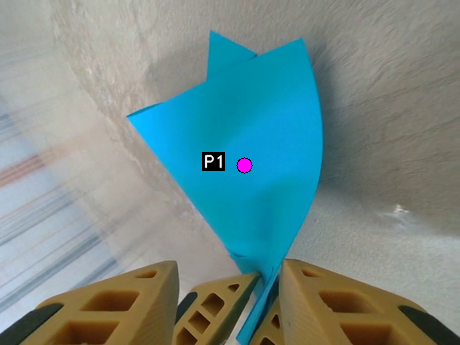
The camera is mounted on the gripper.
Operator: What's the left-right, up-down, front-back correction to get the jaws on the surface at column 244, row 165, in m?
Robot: right: 0.006, then up: 0.021, then forward: 0.039
